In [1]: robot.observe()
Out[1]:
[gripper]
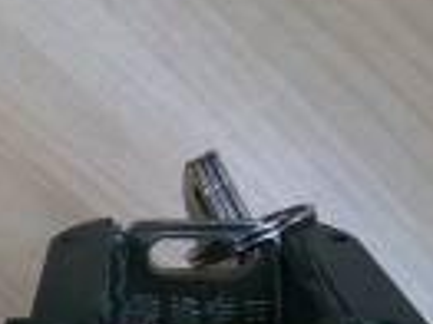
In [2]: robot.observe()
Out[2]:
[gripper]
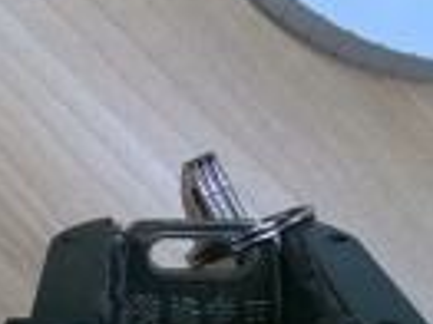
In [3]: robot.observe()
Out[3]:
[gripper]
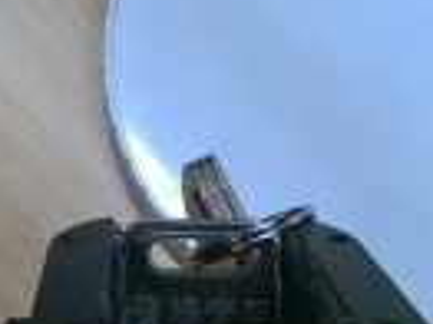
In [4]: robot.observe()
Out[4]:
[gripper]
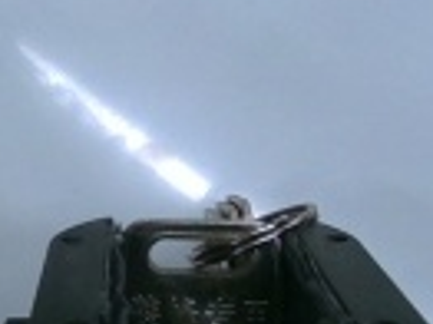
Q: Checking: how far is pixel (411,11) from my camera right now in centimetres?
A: 14.7
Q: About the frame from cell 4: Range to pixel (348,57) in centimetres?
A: 14.4
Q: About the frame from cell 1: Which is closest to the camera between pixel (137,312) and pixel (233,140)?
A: pixel (137,312)
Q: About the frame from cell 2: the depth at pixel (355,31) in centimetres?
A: 23.2
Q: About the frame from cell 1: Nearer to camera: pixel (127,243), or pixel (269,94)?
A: pixel (127,243)
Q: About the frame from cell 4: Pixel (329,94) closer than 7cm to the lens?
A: Nope
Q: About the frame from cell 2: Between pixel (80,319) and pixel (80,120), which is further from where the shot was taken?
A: pixel (80,120)
